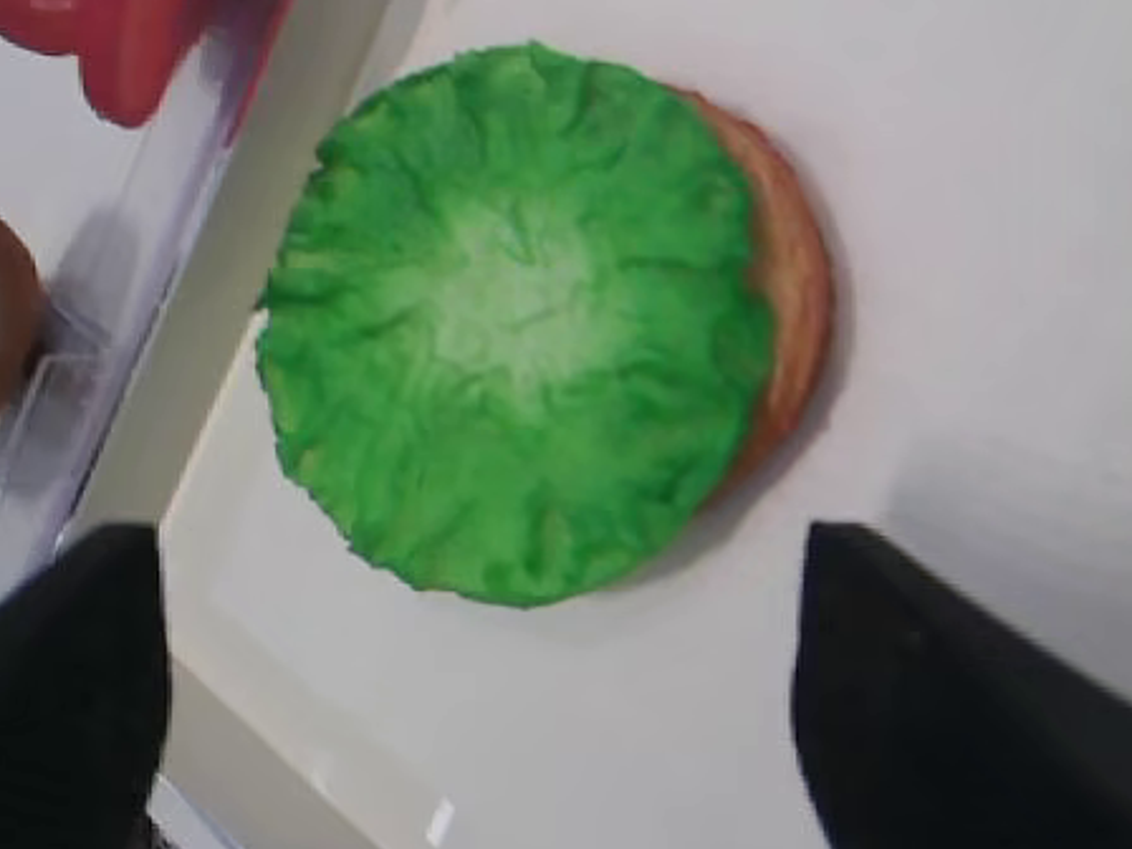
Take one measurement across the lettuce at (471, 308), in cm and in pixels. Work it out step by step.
Actual size ≈ 10.1 cm
Edges: (283, 235), (756, 420)
Apparent size = √((756 − 283)² + (420 − 235)²) = 508 px
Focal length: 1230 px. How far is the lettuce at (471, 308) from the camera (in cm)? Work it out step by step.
Depth = focal length × actual size / apparent size = 1230 × 10.1 / 508 = 24.5 cm
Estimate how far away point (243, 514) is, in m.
0.323
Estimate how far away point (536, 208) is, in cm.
22.6
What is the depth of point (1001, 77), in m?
0.230
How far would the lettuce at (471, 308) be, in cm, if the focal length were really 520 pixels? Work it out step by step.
Depth = focal length × actual size / apparent size = 520 × 10.1 / 508 = 10.3 cm
